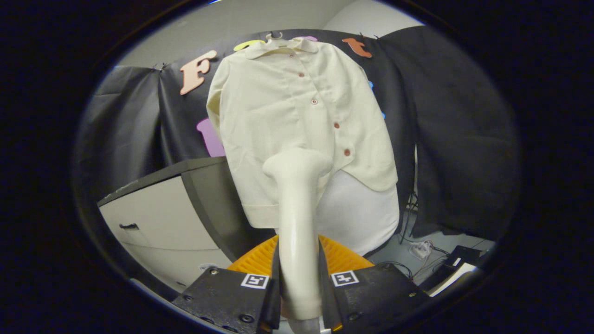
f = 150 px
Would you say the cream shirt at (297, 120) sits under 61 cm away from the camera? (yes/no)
Yes

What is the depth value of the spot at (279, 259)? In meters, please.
0.100 m

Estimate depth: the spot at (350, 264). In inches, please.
3.4 in

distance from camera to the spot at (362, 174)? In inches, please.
13.7 in

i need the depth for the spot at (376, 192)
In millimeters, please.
358 mm

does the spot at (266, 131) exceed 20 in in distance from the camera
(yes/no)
No

